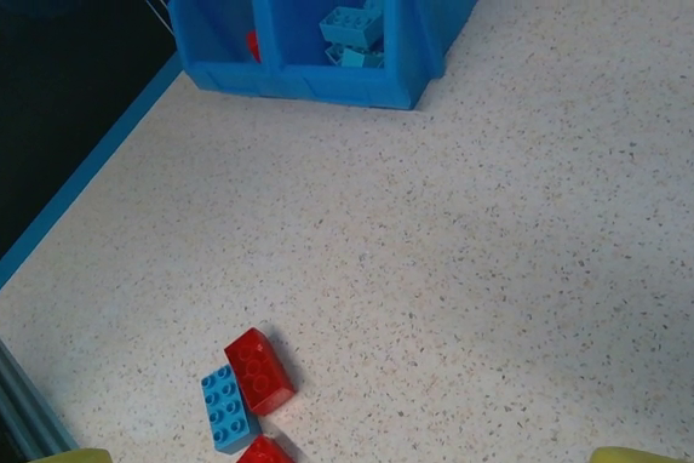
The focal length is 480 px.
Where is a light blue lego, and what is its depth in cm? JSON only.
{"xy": [349, 27], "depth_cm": 47.5}
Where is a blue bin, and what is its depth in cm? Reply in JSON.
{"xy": [296, 69], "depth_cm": 46.7}
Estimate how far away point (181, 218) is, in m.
0.527
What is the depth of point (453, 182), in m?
0.399
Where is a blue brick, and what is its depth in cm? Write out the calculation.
Location: (234, 424)
Edge pixels: (208, 377), (243, 448)
Size in pixels = sqrt((243 - 208)^2 + (448 - 377)^2) = 79 px
True size ≈ 6.3 cm
Distance = focal length * true size / size in pixels = 480 * 6.3 / 79 = 38.3 cm
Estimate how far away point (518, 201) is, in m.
0.366
